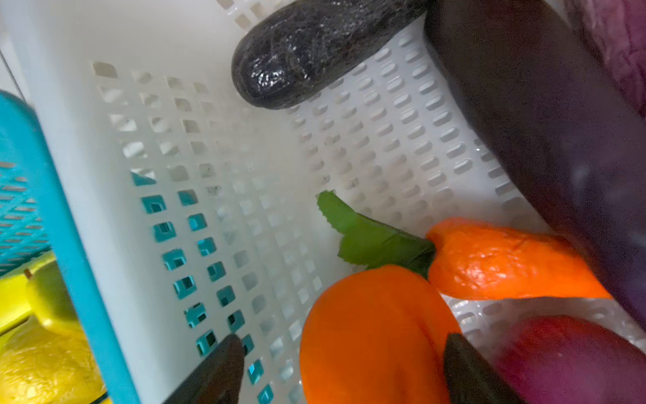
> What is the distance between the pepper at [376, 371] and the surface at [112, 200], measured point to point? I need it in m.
0.097 metres
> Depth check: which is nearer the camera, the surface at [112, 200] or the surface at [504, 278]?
the surface at [112, 200]
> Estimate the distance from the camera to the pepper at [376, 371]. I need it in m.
0.086 metres
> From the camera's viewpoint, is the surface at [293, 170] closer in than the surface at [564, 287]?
no
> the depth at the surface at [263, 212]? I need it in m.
0.147 metres
